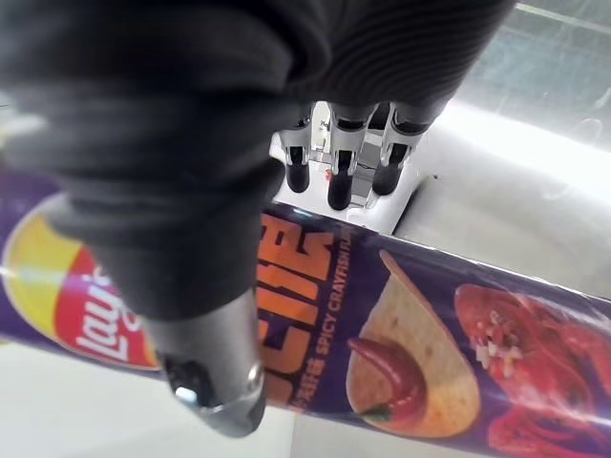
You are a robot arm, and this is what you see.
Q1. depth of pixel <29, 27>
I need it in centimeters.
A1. About 3.5 cm.

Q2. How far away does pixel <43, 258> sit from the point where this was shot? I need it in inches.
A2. 3.2 in or so.

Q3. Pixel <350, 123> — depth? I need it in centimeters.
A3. I'd estimate 13.4 cm.

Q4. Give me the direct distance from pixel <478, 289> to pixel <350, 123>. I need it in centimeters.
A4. About 8.8 cm apart.

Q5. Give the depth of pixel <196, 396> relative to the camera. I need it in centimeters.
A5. 6.8 cm from the camera.

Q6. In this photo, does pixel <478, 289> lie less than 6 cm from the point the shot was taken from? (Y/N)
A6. N.

